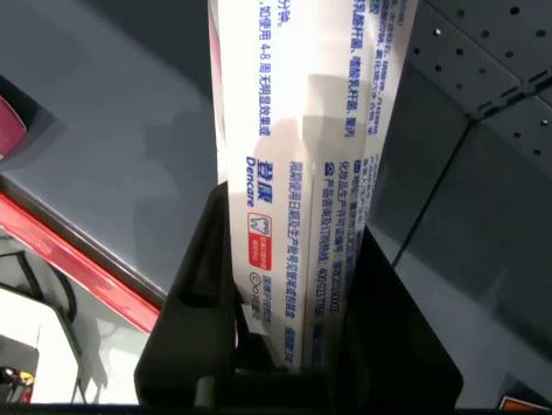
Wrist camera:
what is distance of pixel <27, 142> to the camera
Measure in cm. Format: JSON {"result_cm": 24.8}
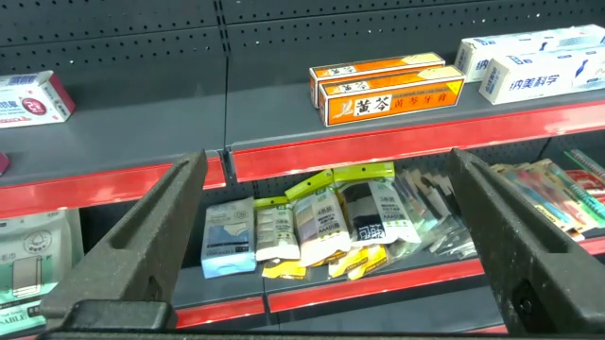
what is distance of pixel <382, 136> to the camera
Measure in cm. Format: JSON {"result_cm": 42.0}
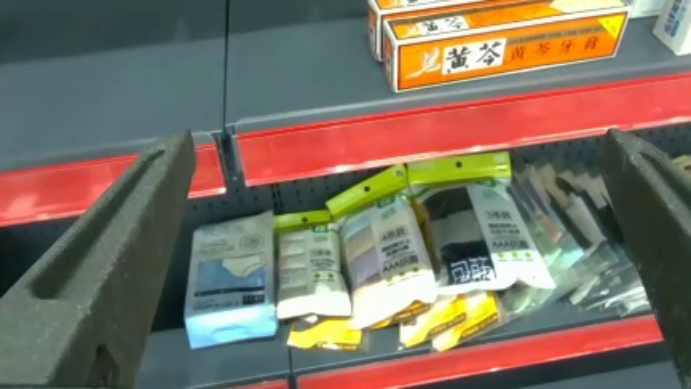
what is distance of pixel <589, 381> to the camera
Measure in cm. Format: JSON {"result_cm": 94.4}
